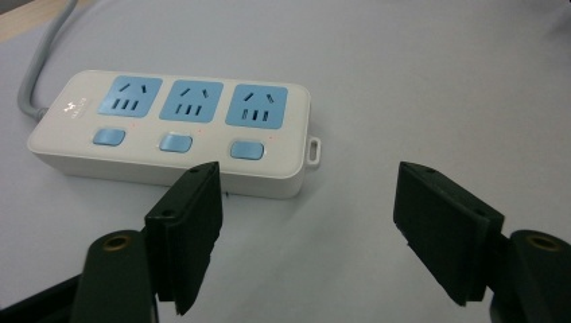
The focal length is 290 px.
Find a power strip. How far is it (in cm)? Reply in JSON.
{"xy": [131, 127], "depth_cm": 17.7}
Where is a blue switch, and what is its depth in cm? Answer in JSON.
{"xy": [247, 150], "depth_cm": 16.5}
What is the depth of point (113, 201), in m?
0.185
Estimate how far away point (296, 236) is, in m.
0.170
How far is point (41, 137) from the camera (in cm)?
17.5
